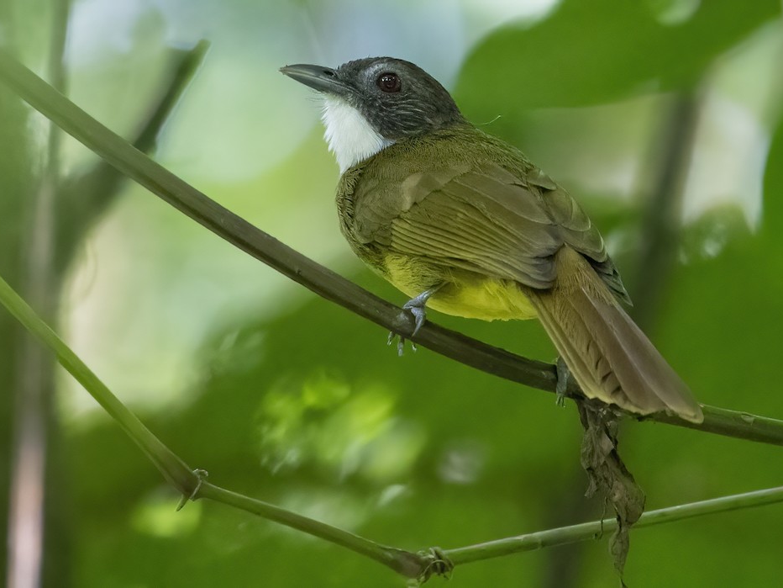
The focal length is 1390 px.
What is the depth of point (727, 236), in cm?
54.0
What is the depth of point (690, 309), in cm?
52.8
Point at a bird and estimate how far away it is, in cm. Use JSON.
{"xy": [480, 230], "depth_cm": 44.6}
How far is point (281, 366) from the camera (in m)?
0.520
